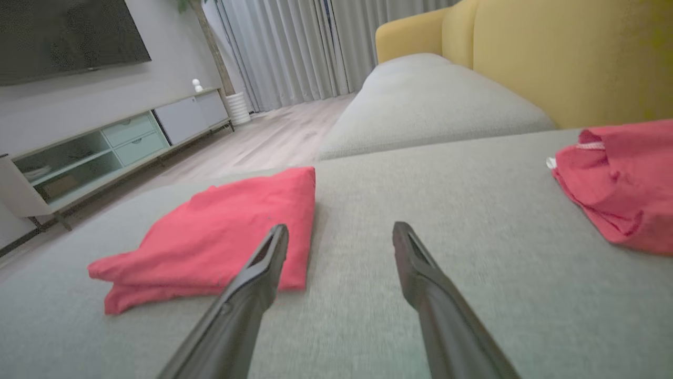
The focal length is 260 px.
Question: Say whether the garment at (x=221, y=237) is located less than 0.18 m from the camera that shot this. Write 1 for yes and 0 for no.
Answer: 0

Question: Say whether the surface at (x=490, y=31) is located less than 0.69 m from the camera that shot this. Write 1 for yes and 0 for no.
Answer: 0

Question: Say whether the surface at (x=208, y=41) is located less than 1 m from the camera that shot this. Write 1 for yes and 0 for no.
Answer: 0

